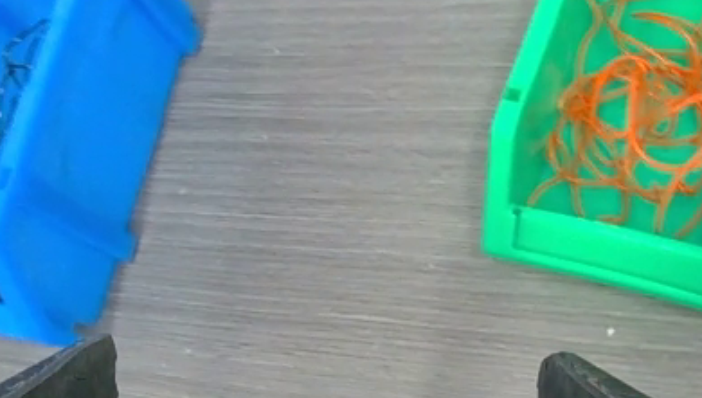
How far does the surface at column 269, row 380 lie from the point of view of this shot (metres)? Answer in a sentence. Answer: Relative to the camera, the surface at column 269, row 380 sits at a depth of 0.401 metres.
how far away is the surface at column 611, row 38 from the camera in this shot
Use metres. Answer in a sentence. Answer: In this image, the depth of the surface at column 611, row 38 is roughly 0.405 metres.
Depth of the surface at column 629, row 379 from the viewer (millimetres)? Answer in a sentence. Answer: The surface at column 629, row 379 has a depth from the camera of 351 millimetres.
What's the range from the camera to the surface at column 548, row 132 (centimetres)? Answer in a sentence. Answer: The range from the camera to the surface at column 548, row 132 is 37.8 centimetres.
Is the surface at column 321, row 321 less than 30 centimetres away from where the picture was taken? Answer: No.
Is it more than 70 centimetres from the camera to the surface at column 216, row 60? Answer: No.
